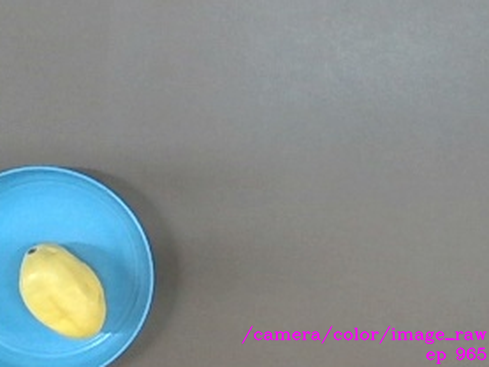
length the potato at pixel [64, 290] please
Approx. 3.5 inches.

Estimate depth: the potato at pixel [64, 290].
Approx. 22.5 inches.

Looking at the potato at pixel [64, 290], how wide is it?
Approx. 2.4 inches.

